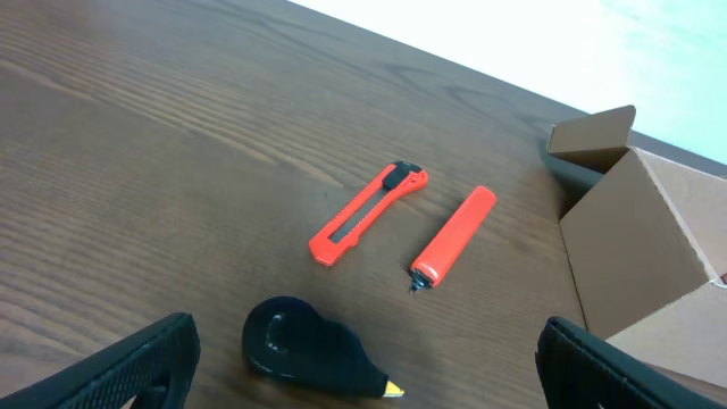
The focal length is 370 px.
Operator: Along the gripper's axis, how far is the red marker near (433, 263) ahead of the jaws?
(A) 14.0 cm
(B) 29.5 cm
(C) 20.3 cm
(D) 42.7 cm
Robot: (A) 14.0 cm
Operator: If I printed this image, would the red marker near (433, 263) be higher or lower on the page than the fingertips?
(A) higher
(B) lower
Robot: (A) higher
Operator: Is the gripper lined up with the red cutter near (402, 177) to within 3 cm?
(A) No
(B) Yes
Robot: (A) No
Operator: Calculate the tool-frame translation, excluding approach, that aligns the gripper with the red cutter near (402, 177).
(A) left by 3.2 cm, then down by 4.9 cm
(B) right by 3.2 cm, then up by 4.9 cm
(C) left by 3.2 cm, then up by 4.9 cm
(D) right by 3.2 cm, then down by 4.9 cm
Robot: (D) right by 3.2 cm, then down by 4.9 cm
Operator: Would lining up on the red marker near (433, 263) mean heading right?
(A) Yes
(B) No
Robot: (A) Yes
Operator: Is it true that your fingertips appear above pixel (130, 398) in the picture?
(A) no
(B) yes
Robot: (B) yes
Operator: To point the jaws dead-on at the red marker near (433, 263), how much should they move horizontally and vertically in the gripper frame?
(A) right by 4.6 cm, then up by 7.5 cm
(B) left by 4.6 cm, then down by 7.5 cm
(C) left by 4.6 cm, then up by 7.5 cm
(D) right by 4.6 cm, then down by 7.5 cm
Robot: (D) right by 4.6 cm, then down by 7.5 cm
